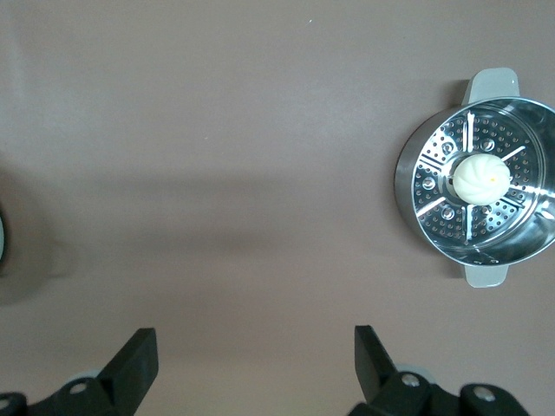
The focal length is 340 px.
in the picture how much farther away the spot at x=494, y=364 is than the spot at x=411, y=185 13 cm.
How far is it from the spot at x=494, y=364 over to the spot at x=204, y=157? 62 cm.
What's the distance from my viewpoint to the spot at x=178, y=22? 50 cm.
